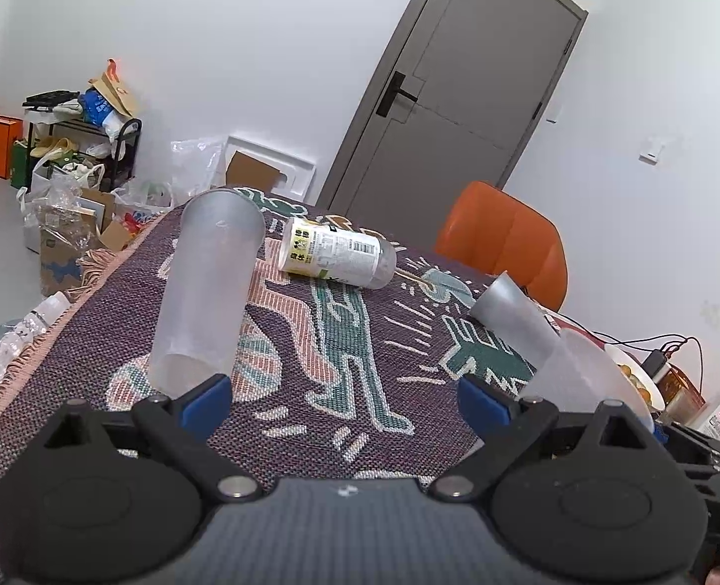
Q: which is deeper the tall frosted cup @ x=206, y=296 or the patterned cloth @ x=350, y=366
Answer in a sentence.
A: Of the pair the tall frosted cup @ x=206, y=296 and the patterned cloth @ x=350, y=366, the one farther out is the patterned cloth.
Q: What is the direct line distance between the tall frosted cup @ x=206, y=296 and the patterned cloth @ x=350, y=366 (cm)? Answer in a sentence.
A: Taking depth into account, the tall frosted cup @ x=206, y=296 and the patterned cloth @ x=350, y=366 are 15.0 centimetres apart.
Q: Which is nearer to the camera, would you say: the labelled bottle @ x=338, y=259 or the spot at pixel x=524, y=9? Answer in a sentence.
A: Looking at the labelled bottle @ x=338, y=259 and the spot at pixel x=524, y=9, the camera sits closer to the labelled bottle @ x=338, y=259.
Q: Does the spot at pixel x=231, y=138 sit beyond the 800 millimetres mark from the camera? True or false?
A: True.
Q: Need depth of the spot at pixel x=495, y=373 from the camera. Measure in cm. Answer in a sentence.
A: The camera sees the spot at pixel x=495, y=373 at a depth of 43.2 centimetres.
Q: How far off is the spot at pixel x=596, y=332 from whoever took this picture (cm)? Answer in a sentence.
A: The spot at pixel x=596, y=332 has a depth from the camera of 111.7 centimetres.
